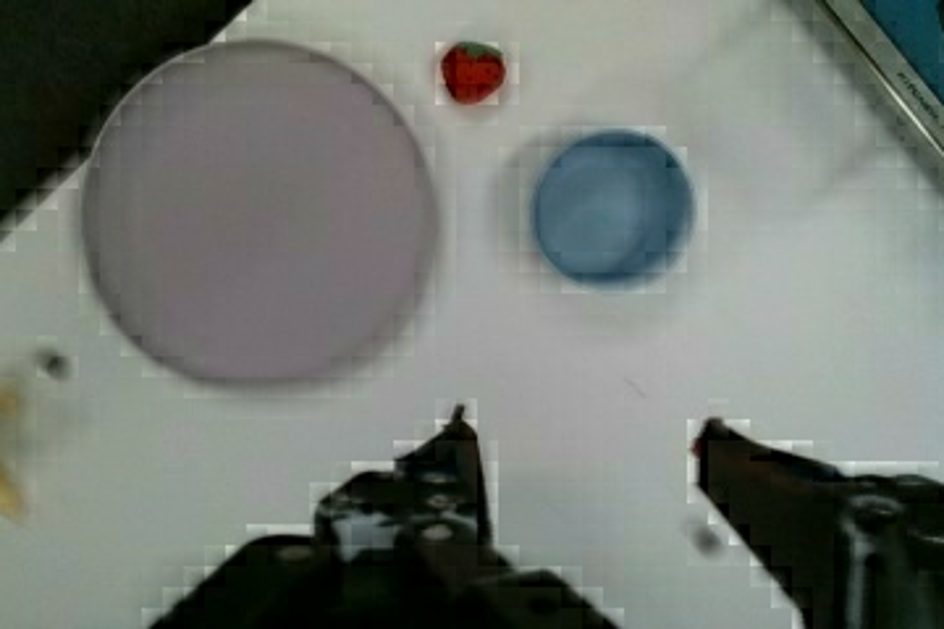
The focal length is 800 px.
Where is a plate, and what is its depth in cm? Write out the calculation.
Position in the image: (260, 208)
Opposite edges: (82, 212), (436, 212)
Span in pixels = 436 - 82 = 354 px
True span ≈ 24.9 cm
Depth = focal length × true span / span in pixels = 800 × 24.9 / 354 = 56.3 cm
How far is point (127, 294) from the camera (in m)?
0.572
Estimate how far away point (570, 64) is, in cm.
59.6
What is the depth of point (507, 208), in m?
0.592
